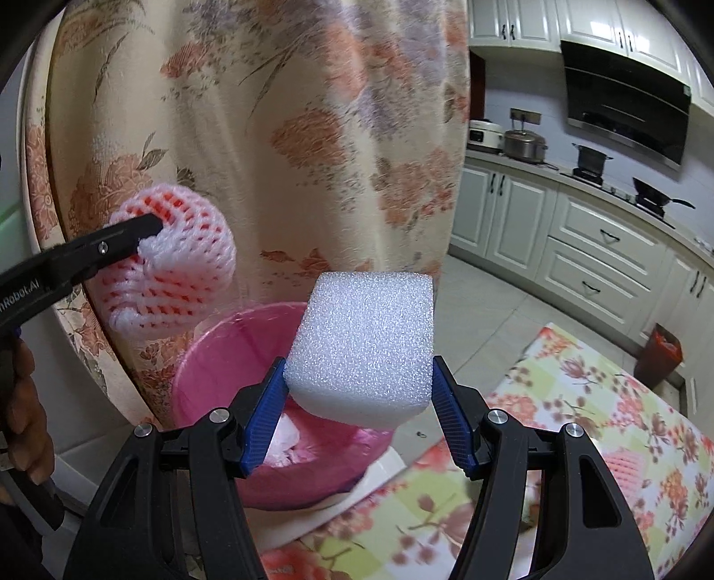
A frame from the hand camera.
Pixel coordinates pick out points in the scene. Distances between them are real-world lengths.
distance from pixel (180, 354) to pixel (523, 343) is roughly 1.399m
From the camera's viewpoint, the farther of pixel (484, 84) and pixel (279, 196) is pixel (484, 84).
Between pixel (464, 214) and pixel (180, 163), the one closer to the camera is pixel (180, 163).
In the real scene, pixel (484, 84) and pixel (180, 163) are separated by 2.334m, point to point.
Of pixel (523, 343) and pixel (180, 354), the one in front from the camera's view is pixel (180, 354).
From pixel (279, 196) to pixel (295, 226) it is 0.041m.
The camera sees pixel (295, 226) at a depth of 0.312m.
